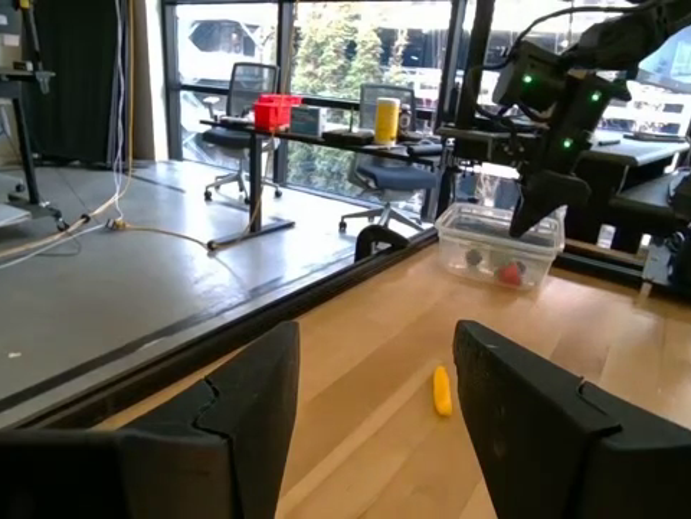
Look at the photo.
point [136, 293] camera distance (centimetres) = 231
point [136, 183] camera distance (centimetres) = 417
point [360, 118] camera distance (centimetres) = 310
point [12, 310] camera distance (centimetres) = 205
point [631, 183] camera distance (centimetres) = 102
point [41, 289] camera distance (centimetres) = 226
